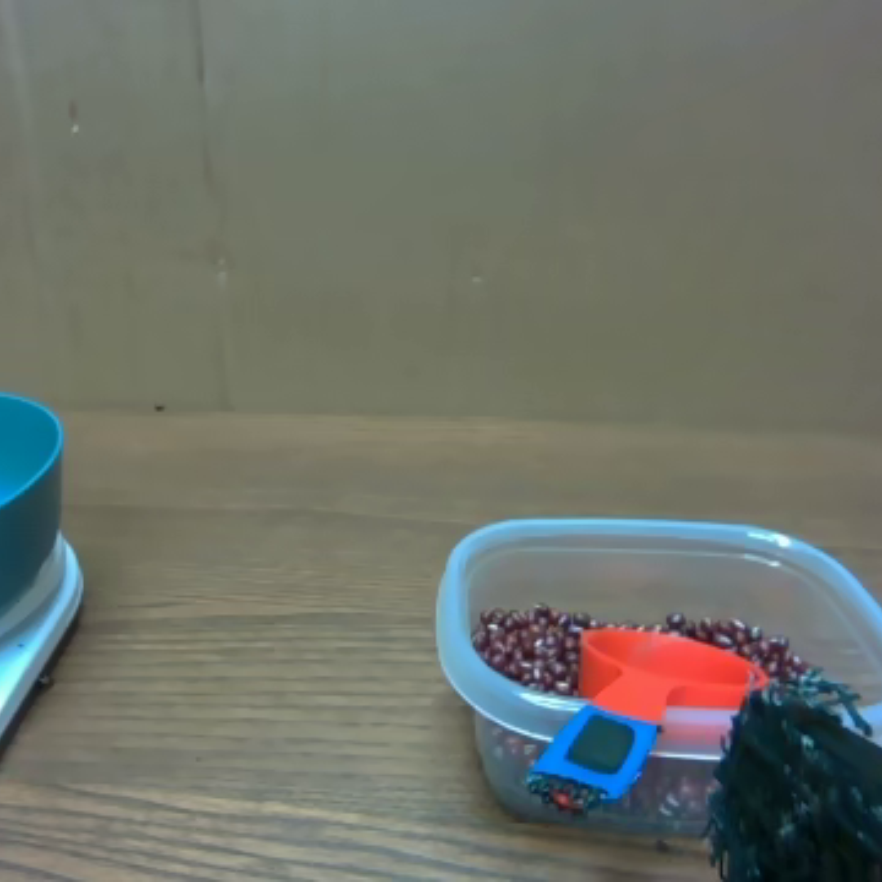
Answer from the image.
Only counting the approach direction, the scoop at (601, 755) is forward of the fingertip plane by 8.3 cm.
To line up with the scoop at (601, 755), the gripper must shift right.
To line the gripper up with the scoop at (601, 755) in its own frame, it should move 6.6 cm to the right and 9.1 cm down.
